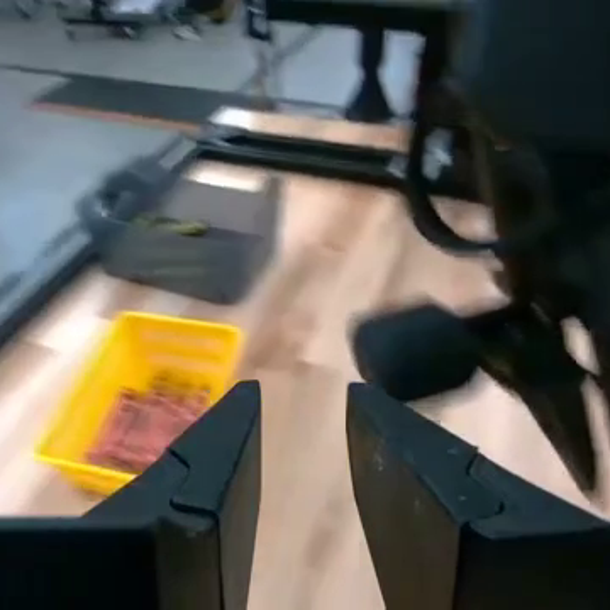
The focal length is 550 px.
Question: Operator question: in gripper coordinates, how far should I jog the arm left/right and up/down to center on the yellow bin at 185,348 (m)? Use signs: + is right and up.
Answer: -0.072, -0.139

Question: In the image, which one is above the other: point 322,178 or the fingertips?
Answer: point 322,178

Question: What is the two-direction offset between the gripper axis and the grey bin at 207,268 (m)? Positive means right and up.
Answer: -0.058, -0.090

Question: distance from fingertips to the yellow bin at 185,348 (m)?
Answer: 0.376

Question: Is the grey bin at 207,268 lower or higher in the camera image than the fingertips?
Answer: higher

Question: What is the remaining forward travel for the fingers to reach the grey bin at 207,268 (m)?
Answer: 0.421

